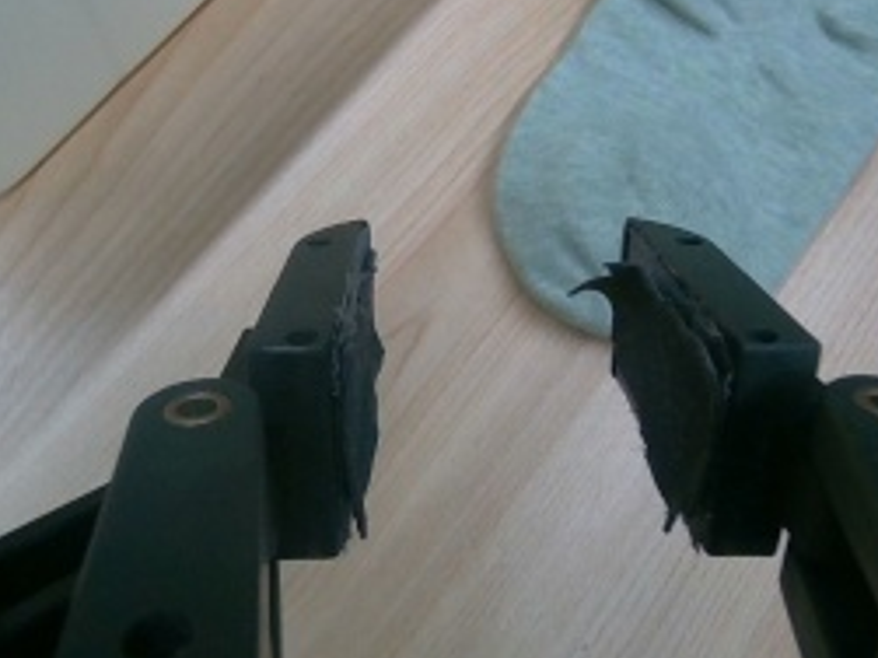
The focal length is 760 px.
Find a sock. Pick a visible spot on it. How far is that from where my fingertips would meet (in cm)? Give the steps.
Where the fingertips would meet: at (474, 261), depth ≈ 10.8 cm
Sock: at (715, 99), depth ≈ 20.3 cm
Ahead = object depth − fingertip depth = 20.3 − 10.8 = 9.5 cm
Right of the fingertips ≈ 6.9 cm
Down from the fingertips ≈ -4.8 cm
Total distance = √(ahead² + right² + down²) = √(9.5² + 6.9² + (-4.8)²) = 12.7 cm
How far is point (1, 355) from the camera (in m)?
0.165
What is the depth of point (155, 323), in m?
0.171
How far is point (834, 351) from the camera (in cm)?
19.0
